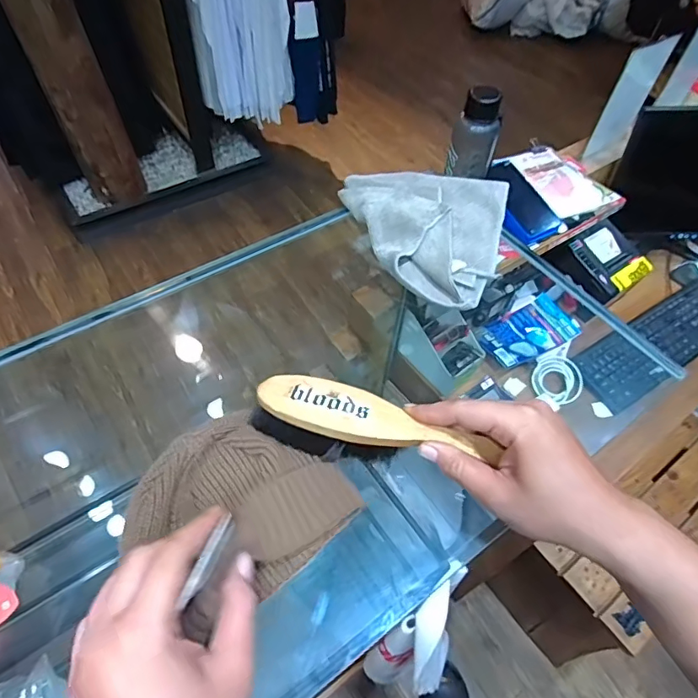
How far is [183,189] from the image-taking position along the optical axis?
2542 mm

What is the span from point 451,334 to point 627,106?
61.2 centimetres

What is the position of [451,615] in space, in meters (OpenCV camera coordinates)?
(0.306, 0.795, 1.463)

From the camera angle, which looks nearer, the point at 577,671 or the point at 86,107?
the point at 577,671

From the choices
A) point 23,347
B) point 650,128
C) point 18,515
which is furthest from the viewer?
point 18,515

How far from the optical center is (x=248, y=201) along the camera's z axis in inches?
100.29

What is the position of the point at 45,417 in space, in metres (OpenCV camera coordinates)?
(-1.102, 0.250, 1.814)

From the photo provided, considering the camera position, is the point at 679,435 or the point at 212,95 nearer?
the point at 679,435

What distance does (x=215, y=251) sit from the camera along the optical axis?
2.301m

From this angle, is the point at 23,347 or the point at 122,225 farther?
the point at 122,225

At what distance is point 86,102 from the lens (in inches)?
79.13

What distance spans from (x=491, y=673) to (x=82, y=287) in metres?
2.107

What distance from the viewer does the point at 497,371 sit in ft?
3.296

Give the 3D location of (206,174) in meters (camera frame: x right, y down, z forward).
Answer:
(-0.726, -0.885, 2.555)

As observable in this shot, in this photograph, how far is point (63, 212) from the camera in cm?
241.7

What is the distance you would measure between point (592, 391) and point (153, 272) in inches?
74.27

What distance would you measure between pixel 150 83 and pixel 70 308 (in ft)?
3.508

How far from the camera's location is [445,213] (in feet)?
1.942

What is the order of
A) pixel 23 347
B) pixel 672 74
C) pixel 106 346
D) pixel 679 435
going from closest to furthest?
pixel 23 347 → pixel 672 74 → pixel 679 435 → pixel 106 346

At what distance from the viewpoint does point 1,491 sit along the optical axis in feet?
5.382

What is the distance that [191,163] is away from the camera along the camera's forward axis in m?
2.623

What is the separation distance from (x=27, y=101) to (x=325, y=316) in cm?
147.1

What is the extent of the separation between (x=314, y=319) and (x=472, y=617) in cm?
124.0
